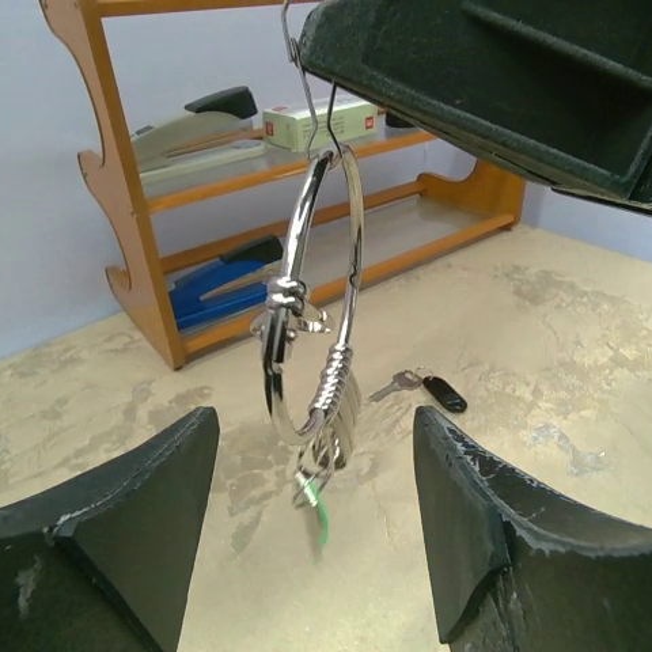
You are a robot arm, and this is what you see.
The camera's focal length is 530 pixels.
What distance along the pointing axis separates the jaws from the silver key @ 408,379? Along the tool axis, the silver key @ 408,379 sits beyond the tool tip by 20.1 cm.
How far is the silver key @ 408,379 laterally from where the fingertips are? The side offset from the fingertips to the silver key @ 408,379 works out to 6.6 cm right.
